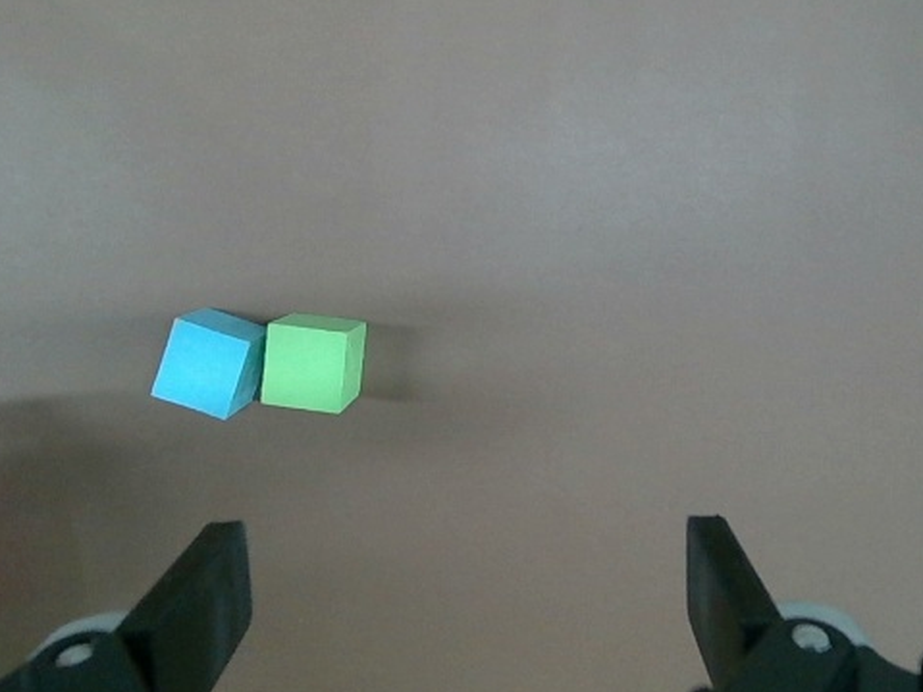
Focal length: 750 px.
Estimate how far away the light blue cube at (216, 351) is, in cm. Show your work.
Actual size ≈ 7.3 cm
Endpoints: (198, 409), (229, 315)
Apparent size = √((229 − 198)² + (409 − 315)²) = 99 px
Distance from the camera = focal length × actual size / apparent size = 750 × 7.3 / 99 = 55.3 cm
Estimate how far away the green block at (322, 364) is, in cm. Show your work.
Actual size ≈ 7.0 cm
Endpoints: (264, 358), (360, 368)
Apparent size = √((360 − 264)² + (368 − 358)²) = 97 px
Distance from the camera = focal length × actual size / apparent size = 750 × 7.0 / 97 = 54.1 cm
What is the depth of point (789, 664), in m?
0.10
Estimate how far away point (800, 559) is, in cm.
61.2
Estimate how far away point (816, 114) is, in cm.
59.3
